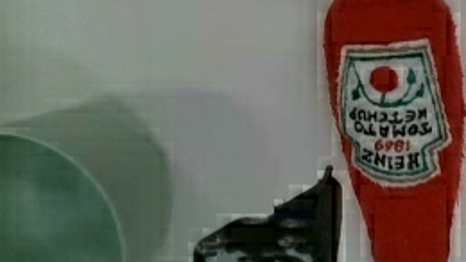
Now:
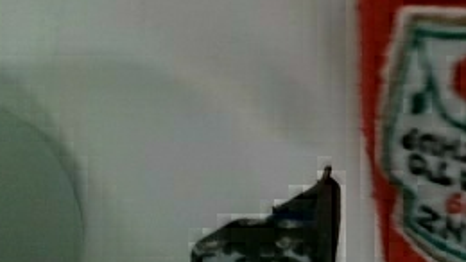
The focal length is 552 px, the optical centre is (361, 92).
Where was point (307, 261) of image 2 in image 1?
on the gripper
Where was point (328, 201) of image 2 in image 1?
on the gripper
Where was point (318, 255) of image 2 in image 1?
on the gripper
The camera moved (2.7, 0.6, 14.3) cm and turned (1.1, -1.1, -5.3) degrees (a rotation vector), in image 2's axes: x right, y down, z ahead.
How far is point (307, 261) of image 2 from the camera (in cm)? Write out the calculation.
In image 1: it moves with the camera, so can't triangulate
Estimated depth ≈ 10.8 cm
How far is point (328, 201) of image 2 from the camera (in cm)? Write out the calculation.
In image 1: it moves with the camera, so can't triangulate
Estimated depth ≈ 13.9 cm
